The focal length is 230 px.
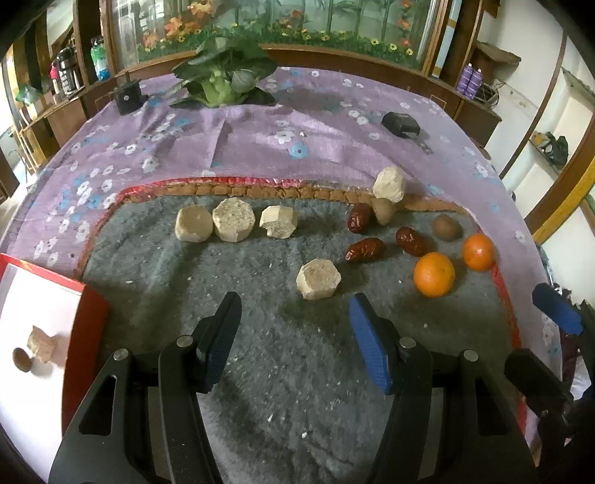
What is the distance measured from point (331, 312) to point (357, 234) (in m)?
0.068

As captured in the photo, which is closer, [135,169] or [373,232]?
[373,232]

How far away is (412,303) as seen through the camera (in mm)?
150

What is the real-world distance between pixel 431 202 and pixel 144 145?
1.172 ft

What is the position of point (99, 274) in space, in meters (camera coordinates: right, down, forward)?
(-0.159, 0.026, 0.135)

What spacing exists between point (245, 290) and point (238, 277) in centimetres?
1.1

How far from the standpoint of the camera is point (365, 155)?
0.745ft

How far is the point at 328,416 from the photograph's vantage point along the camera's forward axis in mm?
105

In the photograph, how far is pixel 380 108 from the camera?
0.358m

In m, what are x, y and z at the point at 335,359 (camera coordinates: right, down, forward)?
(0.025, 0.071, 0.127)

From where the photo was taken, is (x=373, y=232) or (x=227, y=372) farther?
(x=373, y=232)

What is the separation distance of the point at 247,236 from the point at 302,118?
194 mm

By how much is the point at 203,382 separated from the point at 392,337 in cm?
7.1

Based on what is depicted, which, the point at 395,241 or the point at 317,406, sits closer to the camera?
the point at 317,406

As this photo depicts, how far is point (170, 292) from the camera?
0.137 metres

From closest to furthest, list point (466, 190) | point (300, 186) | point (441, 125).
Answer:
point (300, 186) → point (466, 190) → point (441, 125)

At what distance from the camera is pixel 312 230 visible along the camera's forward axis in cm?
17.6

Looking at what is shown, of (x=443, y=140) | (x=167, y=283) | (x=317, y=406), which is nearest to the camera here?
(x=317, y=406)

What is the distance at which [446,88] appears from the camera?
0.869 metres

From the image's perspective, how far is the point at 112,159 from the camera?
22.5 centimetres

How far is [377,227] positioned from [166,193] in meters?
0.188

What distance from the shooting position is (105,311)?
0.115m

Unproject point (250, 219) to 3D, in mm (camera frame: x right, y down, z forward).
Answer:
(-32, -17, 162)
